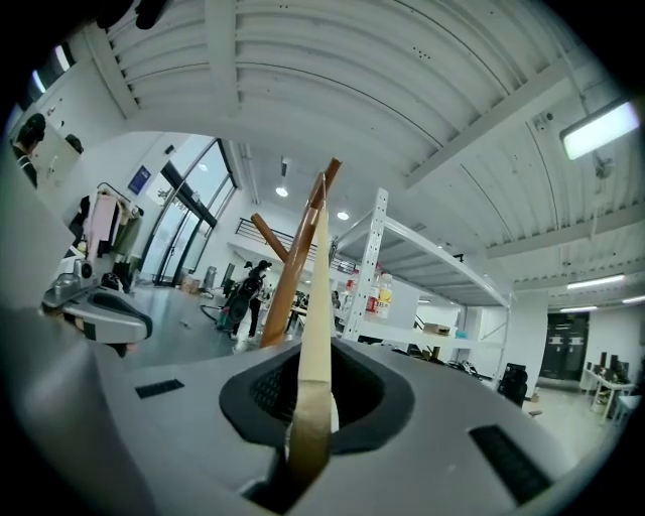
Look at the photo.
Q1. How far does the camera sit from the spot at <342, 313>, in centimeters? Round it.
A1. 67 cm.

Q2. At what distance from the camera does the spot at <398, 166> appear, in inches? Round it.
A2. 50 in.

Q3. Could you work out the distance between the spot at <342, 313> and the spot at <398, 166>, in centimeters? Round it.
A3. 147 cm.

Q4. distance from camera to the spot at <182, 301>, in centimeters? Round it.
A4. 289 cm.

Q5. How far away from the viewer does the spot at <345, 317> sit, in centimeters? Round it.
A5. 62 cm.

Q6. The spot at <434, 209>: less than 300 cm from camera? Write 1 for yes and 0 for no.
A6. 1

